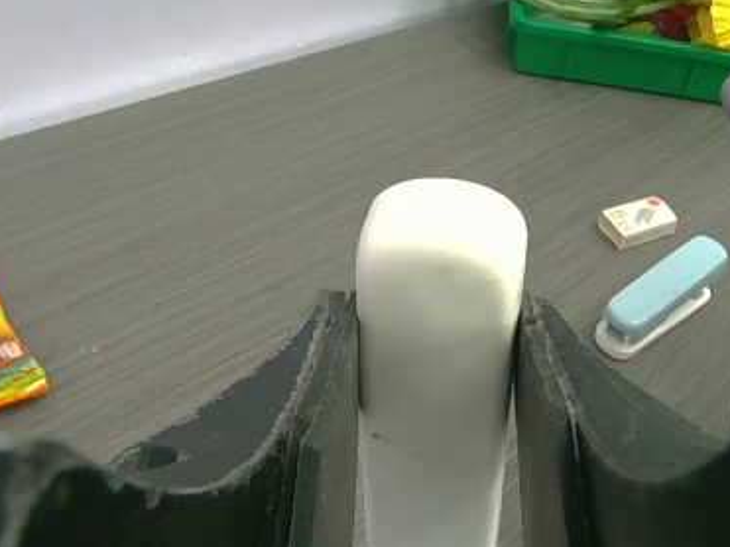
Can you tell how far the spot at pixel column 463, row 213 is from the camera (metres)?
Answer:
0.125
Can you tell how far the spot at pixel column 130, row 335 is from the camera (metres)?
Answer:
0.478
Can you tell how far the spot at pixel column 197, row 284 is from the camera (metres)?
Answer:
0.512
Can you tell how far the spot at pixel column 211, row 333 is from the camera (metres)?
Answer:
0.484
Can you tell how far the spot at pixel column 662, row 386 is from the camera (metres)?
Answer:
0.474
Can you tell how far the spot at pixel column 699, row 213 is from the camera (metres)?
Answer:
0.605
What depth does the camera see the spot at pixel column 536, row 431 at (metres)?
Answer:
0.100
